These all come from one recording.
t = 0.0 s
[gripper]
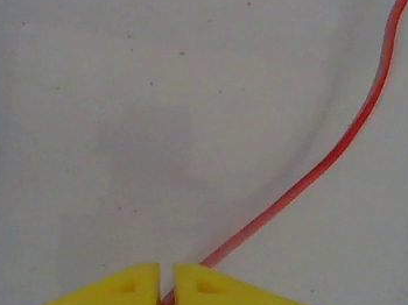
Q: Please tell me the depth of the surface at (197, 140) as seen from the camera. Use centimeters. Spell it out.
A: Fourteen centimetres
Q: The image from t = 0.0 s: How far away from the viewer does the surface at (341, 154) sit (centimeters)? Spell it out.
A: Fifteen centimetres
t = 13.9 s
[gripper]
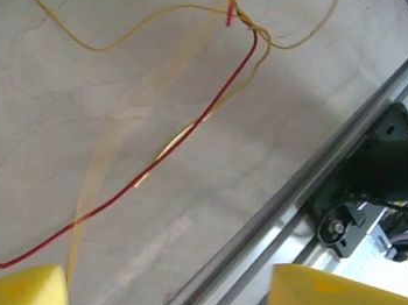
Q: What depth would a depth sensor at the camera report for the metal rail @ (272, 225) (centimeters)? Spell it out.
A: Forty-three centimetres
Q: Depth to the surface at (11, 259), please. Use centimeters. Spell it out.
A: Thirty-one centimetres
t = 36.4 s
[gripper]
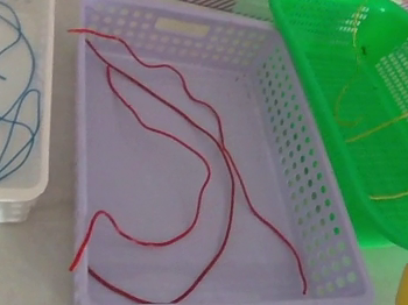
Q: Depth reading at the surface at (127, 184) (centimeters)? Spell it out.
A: Forty-six centimetres
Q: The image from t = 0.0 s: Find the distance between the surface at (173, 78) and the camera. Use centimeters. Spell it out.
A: Fourteen centimetres
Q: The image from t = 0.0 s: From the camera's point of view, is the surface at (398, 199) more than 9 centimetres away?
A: Yes
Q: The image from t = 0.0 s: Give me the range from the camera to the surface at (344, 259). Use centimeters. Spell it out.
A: Fifteen centimetres
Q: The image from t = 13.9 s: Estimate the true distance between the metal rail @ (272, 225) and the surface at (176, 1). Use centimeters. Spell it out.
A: Twenty-two centimetres
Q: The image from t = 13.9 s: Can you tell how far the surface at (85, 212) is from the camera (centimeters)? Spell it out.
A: Thirty-four centimetres
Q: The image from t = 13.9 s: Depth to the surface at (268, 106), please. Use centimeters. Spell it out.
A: Forty-five centimetres
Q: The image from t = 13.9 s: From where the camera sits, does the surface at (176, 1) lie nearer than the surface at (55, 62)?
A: No
